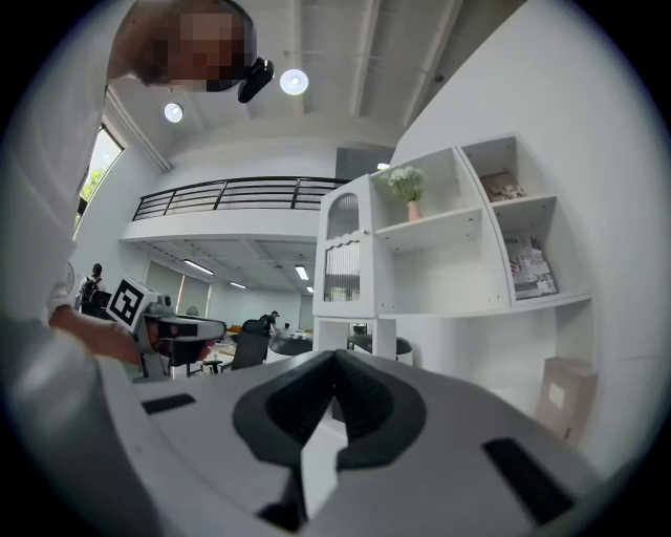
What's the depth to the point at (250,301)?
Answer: 602 cm
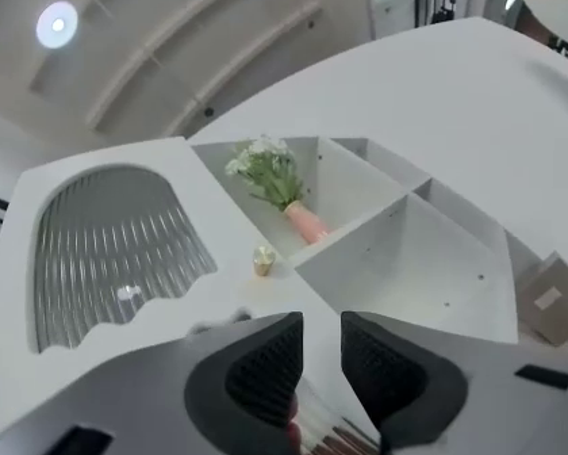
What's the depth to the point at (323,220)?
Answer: 69 cm
